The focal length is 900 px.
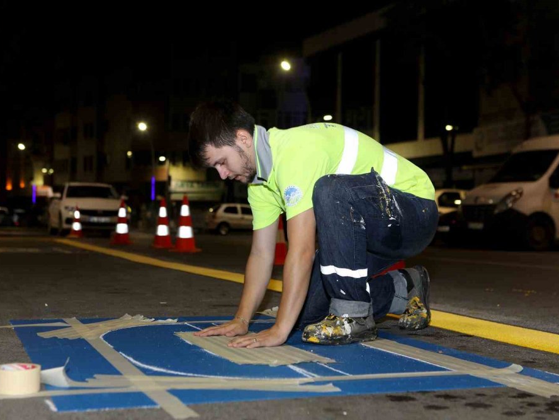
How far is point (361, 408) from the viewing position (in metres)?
3.24

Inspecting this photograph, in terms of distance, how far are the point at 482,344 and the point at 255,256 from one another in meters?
1.36

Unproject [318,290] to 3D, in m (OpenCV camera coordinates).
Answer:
(0.22, 0.45, 5.00)

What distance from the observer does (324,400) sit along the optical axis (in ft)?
11.0

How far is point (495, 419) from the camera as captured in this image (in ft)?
10.3

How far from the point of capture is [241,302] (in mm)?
5097

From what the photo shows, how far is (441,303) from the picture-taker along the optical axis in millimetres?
7350

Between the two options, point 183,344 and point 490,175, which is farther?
point 490,175

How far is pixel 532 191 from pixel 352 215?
49.4 feet

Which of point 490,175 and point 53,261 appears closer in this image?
point 53,261

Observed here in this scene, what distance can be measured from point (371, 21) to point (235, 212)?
52.1ft

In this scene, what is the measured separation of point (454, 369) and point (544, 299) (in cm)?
406

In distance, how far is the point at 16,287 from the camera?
26.9 ft

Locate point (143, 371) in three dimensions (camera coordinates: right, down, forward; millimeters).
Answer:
(-579, 689, 3837)

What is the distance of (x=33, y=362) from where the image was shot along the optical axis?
13.4ft

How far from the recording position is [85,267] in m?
11.1

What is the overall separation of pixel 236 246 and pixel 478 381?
15.2 metres

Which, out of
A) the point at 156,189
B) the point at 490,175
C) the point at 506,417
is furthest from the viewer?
the point at 156,189

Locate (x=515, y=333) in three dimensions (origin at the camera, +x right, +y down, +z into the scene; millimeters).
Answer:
(1458, 759, 5554)

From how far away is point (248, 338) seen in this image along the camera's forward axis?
446 cm

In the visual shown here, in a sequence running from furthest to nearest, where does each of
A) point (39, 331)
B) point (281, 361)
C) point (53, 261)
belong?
point (53, 261), point (39, 331), point (281, 361)

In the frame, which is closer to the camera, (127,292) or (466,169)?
(127,292)

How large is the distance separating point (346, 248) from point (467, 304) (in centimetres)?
303
